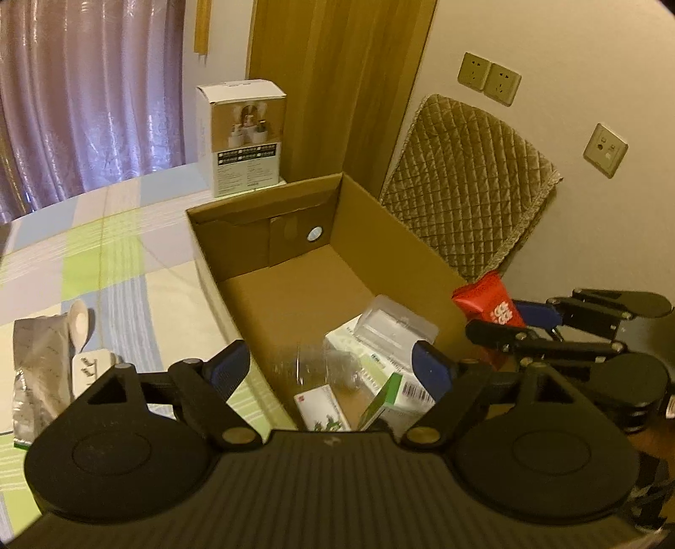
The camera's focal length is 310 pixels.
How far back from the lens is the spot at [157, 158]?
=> 127.7 cm
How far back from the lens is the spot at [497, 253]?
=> 66.7 cm
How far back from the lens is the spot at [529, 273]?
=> 69.9 cm
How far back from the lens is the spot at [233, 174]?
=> 51.7 cm
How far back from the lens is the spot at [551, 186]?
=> 52.3 cm
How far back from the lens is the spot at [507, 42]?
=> 51.0 cm
